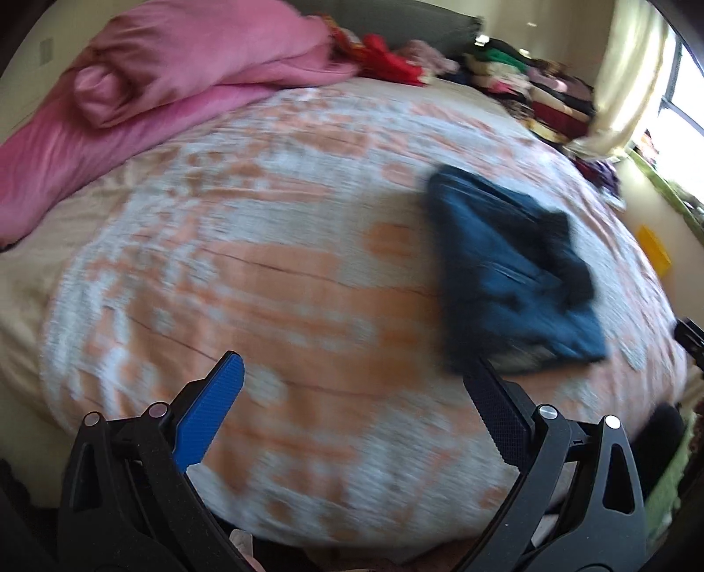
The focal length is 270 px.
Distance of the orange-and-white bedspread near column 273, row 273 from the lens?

0.184 metres.

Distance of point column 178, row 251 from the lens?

0.181 metres.

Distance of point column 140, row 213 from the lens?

0.219 metres.

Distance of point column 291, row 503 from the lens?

0.113 metres.

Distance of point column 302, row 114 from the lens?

0.378 metres.

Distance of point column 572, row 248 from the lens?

0.168 metres.

